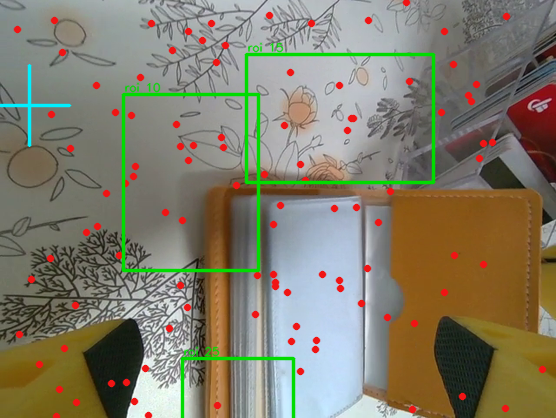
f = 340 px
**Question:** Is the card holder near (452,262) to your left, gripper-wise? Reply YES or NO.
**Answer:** NO

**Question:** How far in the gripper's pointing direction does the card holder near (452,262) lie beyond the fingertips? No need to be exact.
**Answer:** 5 cm

